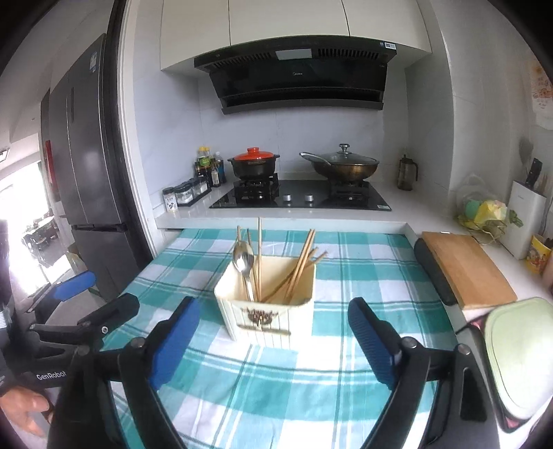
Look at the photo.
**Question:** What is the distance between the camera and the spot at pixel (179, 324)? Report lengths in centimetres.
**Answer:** 9.6

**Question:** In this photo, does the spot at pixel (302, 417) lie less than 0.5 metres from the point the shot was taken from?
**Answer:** yes

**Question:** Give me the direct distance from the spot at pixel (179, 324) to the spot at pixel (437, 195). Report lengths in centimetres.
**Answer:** 102.3

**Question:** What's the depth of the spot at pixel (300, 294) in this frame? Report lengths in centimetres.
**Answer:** 37.4

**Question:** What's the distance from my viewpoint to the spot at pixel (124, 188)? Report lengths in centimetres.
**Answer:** 73.6

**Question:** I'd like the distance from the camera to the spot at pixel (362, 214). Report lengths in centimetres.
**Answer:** 72.8

